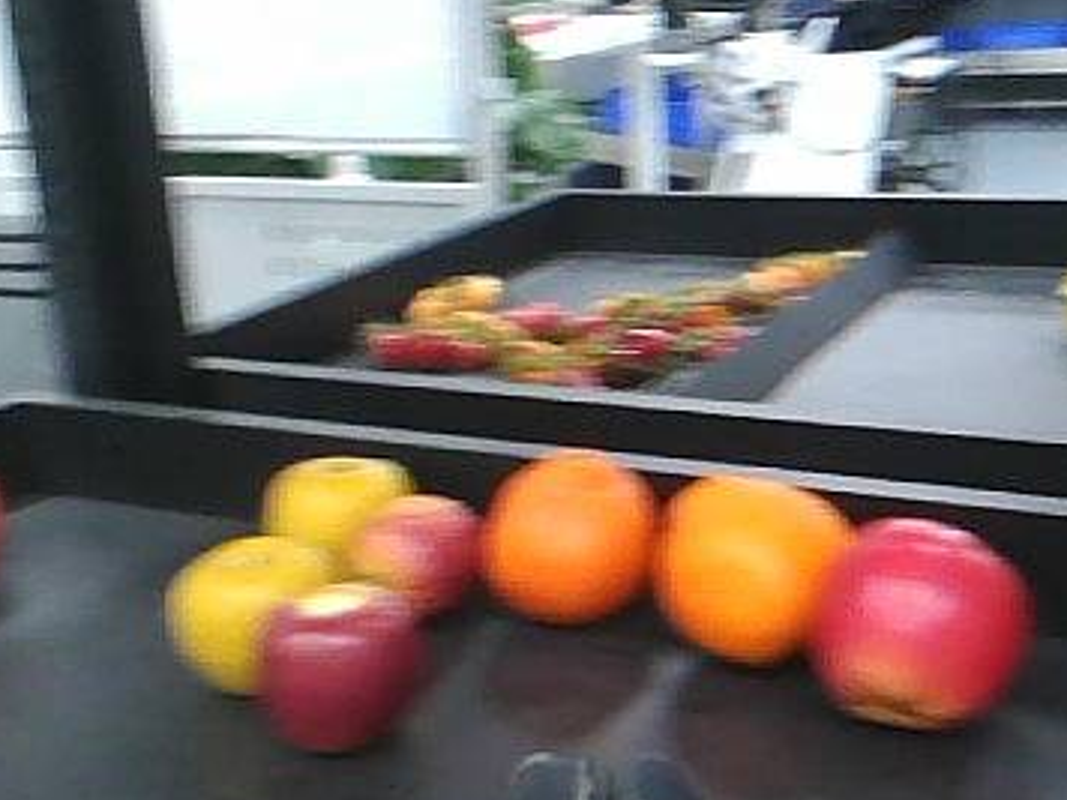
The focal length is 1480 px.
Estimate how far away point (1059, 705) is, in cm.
68.7
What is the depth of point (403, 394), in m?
1.055
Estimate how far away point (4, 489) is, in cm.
105.3
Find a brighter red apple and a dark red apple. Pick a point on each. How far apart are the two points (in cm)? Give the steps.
Brighter red apple: pixel (343, 651), depth ≈ 67.9 cm
Dark red apple: pixel (921, 633), depth ≈ 63.1 cm
Difference across the image ≈ 25.4 cm
Depth difference = 67.9 - 63.1 = 4.8 cm
Total distance = √(difference across the image² + depth difference²) = √(25.4² + 4.8²) = 25.8 cm
